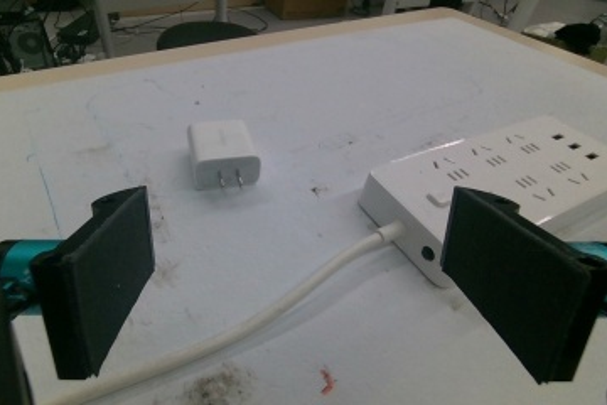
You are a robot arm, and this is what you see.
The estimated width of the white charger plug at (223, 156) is 4 cm.
